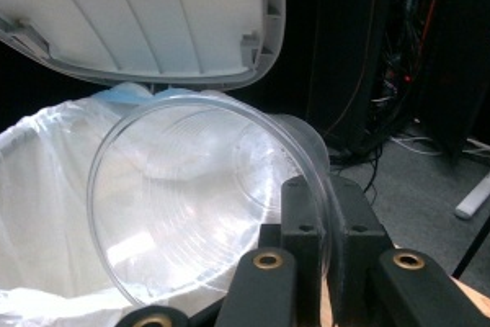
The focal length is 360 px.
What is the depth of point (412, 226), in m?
1.491
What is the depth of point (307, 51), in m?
1.547
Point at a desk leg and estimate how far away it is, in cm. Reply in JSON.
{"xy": [482, 190], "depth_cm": 163.0}
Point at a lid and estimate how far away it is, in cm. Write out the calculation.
Position in the image: (195, 40)
Edges: (4, 41), (281, 41)
Apparent span = 281 − 4 = 277 px
True span ≈ 18.8 cm
Distance from the camera = focal length × true span / apparent span = 360 × 18.8 / 277 = 24.4 cm
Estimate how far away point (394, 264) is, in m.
0.069
